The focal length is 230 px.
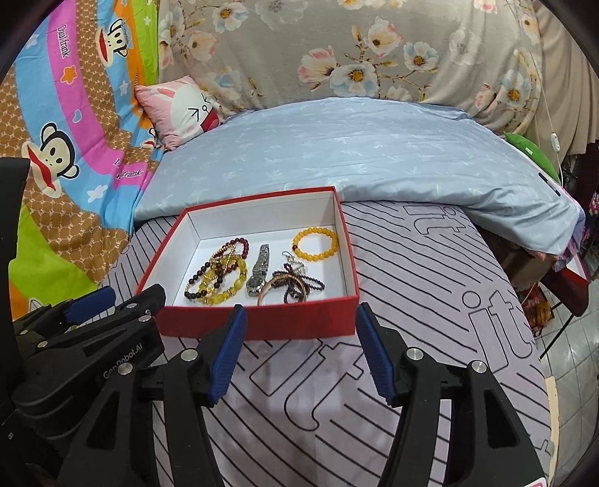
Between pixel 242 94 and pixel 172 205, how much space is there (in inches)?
32.35

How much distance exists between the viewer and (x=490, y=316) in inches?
7.45

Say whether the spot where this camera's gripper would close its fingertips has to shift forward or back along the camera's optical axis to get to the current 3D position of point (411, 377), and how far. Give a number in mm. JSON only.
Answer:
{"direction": "back", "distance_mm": 65}

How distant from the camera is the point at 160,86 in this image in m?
0.643

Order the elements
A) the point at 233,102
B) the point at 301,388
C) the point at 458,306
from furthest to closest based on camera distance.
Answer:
the point at 233,102 → the point at 458,306 → the point at 301,388

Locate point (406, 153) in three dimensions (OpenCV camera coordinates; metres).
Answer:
(0.241, -0.227, 0.459)

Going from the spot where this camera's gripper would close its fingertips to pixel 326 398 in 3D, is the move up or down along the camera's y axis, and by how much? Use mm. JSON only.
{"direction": "down", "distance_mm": 91}

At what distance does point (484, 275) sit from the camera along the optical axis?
232mm

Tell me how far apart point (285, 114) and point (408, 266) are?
2.801ft

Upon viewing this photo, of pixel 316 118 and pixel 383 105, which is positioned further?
pixel 383 105

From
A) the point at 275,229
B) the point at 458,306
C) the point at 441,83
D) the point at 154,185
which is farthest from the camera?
the point at 441,83

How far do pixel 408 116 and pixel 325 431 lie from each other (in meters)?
0.966

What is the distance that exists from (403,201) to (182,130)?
0.870 meters

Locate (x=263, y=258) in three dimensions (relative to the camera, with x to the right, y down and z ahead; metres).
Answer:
(-0.049, 0.008, 0.302)

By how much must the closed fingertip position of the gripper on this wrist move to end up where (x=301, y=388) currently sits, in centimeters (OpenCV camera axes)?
(0.0, 8.5, 5.4)

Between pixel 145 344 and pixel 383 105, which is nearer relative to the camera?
pixel 145 344

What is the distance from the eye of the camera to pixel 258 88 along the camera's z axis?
880 millimetres

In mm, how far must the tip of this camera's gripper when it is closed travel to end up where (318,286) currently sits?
137

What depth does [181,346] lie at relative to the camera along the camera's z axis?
0.735 feet

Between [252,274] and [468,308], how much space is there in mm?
263

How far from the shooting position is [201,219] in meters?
0.335

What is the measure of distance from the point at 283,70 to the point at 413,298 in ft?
3.467

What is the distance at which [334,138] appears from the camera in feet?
1.811

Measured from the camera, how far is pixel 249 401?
0.575ft

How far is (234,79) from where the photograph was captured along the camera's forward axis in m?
0.832

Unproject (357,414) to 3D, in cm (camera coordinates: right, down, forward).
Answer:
(4.8, 13.8, 15.7)

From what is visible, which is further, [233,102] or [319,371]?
[233,102]
